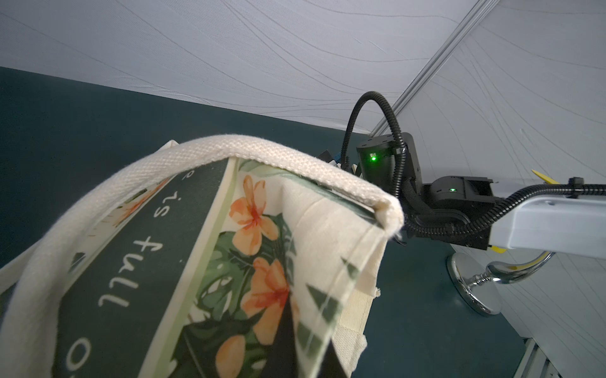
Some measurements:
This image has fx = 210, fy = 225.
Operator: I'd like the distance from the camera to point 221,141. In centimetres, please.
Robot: 11.0
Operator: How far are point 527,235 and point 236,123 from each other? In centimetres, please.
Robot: 53.3
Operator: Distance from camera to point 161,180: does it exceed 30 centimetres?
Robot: no
